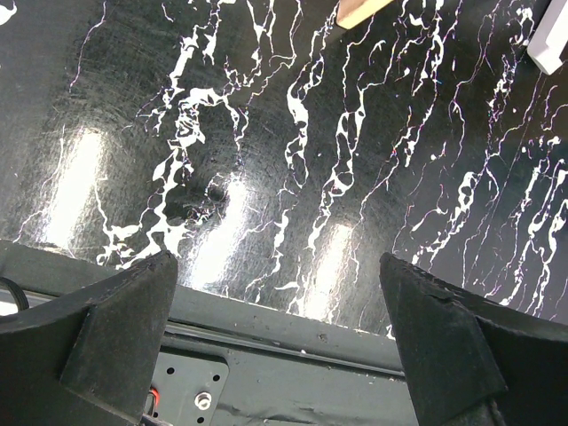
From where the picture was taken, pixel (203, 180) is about 28 centimetres away.
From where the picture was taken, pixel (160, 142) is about 27 centimetres away.
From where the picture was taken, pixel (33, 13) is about 23 centimetres away.
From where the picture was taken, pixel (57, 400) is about 7 centimetres away.
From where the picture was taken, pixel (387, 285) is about 14 centimetres away.
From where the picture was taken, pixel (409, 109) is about 34 centimetres away.
